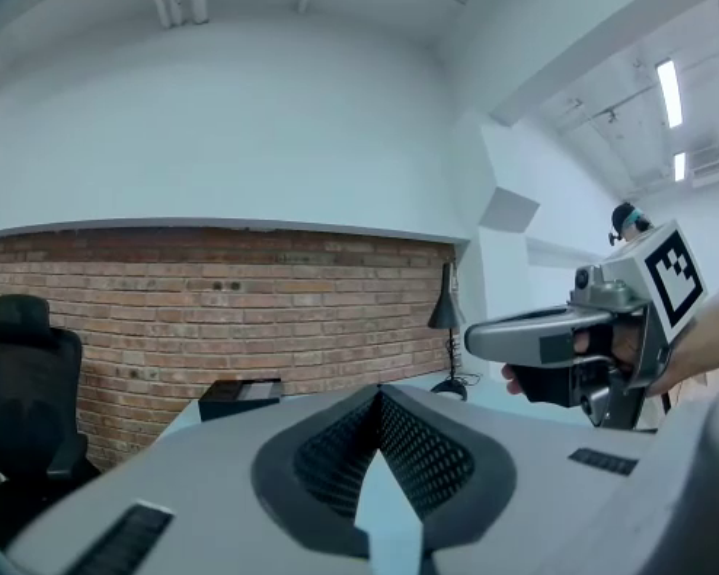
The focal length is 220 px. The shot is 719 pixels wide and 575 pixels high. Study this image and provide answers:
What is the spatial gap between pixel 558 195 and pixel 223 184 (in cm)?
250.9

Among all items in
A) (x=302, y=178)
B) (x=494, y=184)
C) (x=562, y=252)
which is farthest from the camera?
(x=562, y=252)

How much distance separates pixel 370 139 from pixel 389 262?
0.579 meters

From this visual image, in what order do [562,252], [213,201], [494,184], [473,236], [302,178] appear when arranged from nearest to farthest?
1. [213,201]
2. [302,178]
3. [494,184]
4. [473,236]
5. [562,252]

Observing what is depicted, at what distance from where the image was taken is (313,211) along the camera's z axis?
30.03 inches

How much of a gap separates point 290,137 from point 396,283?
30.41 inches

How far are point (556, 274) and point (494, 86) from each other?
1.623 meters

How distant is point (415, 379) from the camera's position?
933mm

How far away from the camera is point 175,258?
2.333ft

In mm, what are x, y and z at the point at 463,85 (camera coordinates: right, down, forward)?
(647, -1304, 986)

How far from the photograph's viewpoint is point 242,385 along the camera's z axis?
0.711m

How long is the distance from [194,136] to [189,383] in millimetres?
938

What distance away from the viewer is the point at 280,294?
2.727ft

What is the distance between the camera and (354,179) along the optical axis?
824 millimetres

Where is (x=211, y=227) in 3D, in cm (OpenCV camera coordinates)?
(-58.3, -22.7, 76.2)

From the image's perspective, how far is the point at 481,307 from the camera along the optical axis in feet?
3.114

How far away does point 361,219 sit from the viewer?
820mm

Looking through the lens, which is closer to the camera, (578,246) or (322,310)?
(322,310)

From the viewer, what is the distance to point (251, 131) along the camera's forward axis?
0.704 meters

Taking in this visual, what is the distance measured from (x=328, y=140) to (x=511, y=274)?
1.095 metres

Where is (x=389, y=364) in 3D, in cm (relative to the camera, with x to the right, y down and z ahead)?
(12.9, 34.6, 94.2)

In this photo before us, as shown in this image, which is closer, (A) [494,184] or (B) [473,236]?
(A) [494,184]

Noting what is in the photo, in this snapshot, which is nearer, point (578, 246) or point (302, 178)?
point (302, 178)
